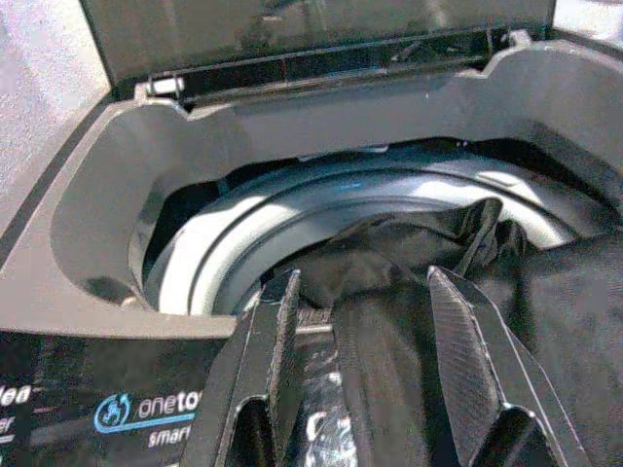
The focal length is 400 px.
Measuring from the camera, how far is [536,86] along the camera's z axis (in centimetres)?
35.6

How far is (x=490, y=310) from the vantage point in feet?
0.275

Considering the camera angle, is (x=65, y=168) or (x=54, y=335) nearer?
(x=54, y=335)

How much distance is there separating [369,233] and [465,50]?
20.0 cm

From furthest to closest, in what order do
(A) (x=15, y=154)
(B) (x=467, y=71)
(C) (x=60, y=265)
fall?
(A) (x=15, y=154) → (B) (x=467, y=71) → (C) (x=60, y=265)

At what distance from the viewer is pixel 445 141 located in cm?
44.3

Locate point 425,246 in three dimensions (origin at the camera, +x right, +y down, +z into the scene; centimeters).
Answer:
(11.0, 1.4, 38.2)

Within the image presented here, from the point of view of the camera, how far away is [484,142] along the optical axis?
43.9 cm

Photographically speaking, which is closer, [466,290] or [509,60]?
[466,290]

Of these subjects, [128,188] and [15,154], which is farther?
[15,154]

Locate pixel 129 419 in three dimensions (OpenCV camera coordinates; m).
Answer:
(-0.059, 0.060, 0.126)

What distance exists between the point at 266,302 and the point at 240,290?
1.270 feet

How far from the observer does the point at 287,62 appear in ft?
1.193

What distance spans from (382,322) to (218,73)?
310 mm

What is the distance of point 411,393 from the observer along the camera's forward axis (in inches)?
4.61

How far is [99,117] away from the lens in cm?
32.2

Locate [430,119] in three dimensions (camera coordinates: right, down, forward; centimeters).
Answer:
(12.0, -11.5, 39.8)

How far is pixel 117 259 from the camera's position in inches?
9.69

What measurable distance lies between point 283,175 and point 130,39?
20.5 cm

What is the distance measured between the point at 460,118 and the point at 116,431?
15.25 inches

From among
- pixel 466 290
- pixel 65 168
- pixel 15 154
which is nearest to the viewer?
pixel 466 290

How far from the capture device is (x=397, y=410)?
0.378 ft

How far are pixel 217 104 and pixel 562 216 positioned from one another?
0.347m
